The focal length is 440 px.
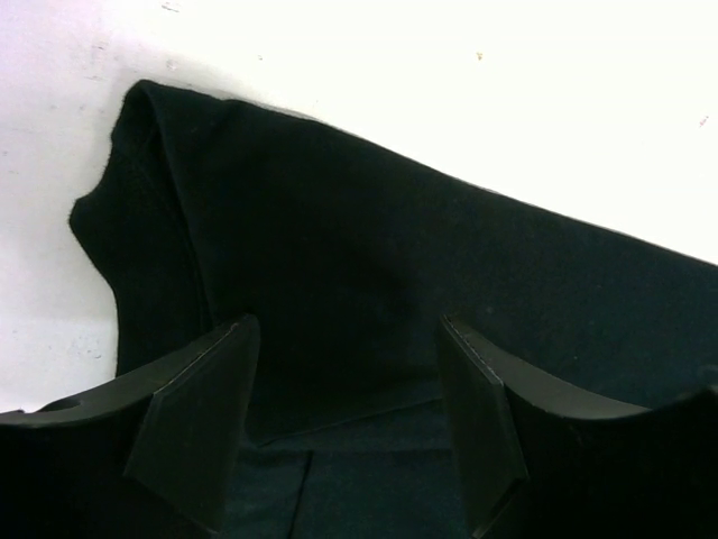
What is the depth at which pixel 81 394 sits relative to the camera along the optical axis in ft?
0.271

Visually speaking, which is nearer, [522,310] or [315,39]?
[315,39]

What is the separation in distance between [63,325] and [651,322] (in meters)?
0.230

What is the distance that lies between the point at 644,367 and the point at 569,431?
7.00 inches

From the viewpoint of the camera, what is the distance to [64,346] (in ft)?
0.473

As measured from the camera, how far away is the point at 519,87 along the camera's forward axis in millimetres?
146

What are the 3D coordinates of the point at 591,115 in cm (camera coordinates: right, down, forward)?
(8.4, -5.6, 15.5)

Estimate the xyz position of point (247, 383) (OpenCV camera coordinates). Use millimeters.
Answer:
(-35, 36, 140)

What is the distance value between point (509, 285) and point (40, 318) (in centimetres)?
16.2

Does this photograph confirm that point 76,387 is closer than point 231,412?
No

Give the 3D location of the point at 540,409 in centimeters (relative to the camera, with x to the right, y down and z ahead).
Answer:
(2.8, 2.1, 6.7)

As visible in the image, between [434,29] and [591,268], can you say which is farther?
[591,268]

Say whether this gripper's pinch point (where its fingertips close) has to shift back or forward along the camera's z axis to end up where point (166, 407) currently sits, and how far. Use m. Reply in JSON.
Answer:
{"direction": "back", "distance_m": 0.066}

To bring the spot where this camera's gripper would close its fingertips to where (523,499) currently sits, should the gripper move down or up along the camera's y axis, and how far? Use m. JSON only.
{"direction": "down", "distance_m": 0.021}

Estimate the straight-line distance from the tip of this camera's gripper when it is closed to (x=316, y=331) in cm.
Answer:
1.2

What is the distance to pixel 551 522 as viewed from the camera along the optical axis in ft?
0.219

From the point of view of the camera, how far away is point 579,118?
0.508 feet

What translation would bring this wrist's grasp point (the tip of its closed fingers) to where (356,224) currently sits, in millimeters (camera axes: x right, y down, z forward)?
(6, -32, -5)

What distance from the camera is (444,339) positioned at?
5.32 inches

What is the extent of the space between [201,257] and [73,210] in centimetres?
3.9

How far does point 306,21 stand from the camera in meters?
0.126

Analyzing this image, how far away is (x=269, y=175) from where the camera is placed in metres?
0.136

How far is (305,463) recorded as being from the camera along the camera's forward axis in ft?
0.583

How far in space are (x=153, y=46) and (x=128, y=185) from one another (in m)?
0.040
